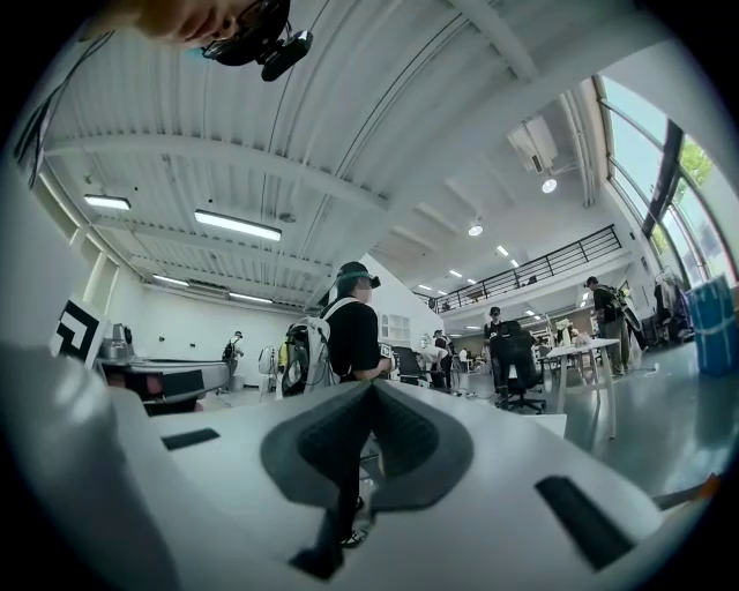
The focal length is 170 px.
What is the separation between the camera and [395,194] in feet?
6.048

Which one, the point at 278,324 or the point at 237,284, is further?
the point at 278,324

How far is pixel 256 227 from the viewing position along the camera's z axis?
74.72 inches

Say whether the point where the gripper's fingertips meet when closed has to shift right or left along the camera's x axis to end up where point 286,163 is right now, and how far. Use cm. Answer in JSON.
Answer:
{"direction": "left", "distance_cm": 86.0}

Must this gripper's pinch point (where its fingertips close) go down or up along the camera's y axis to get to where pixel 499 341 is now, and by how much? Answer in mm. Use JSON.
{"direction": "down", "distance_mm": 538}

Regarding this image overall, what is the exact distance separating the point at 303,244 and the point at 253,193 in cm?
119.4

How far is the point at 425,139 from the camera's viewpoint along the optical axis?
1.267 metres

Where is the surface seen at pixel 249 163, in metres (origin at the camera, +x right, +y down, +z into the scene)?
(-1.212, -1.287, 1.255)

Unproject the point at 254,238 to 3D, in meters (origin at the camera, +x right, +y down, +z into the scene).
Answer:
(-2.039, -0.955, 2.581)

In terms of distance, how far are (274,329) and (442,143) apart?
19.312 feet

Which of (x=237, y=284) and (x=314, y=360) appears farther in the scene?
(x=237, y=284)

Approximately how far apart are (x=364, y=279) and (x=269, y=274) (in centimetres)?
374.7

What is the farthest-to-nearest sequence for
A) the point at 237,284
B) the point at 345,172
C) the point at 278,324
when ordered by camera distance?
the point at 278,324 > the point at 237,284 > the point at 345,172

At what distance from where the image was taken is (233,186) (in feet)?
5.189

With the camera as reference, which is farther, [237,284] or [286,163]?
[237,284]

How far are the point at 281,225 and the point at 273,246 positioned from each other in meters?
0.678

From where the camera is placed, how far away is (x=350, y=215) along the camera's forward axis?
2254 mm

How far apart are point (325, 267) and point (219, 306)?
3.828 meters

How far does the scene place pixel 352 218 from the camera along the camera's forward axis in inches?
91.56

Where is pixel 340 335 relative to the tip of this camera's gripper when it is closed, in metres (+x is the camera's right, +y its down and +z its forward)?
(-0.137, 0.130, 0.636)

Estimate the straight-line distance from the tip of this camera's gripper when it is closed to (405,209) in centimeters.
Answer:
197.5

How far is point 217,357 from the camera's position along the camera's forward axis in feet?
12.833

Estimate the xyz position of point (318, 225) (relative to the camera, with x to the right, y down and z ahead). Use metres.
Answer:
(-0.816, -1.014, 2.424)

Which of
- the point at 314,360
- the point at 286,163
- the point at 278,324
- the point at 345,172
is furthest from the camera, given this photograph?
the point at 278,324

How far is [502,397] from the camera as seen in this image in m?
0.696

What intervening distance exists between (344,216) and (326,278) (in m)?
1.652

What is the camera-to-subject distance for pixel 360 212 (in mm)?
2235
